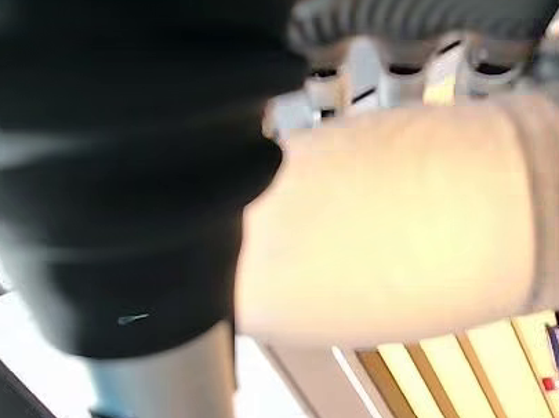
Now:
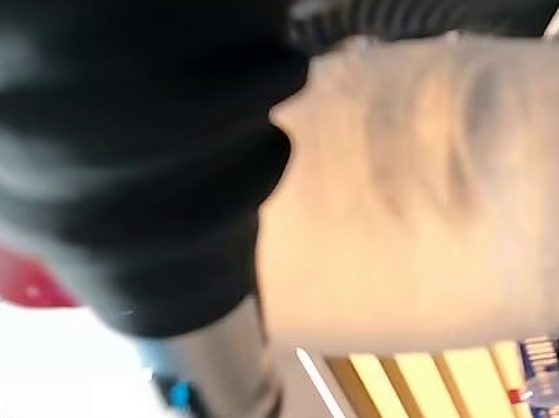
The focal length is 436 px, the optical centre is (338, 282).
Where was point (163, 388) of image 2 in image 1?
moved
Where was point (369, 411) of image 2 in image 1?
[402, 406]
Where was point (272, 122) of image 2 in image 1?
on the gripper
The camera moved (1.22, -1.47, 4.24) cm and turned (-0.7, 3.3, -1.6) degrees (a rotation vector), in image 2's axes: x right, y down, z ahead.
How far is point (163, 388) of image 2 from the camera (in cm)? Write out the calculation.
Match in image 1: it moved, so can't triangulate
Depth ~ 11.3 cm
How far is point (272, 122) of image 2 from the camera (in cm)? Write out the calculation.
Match in image 1: it moves with the camera, so can't triangulate
Depth ~ 7.1 cm
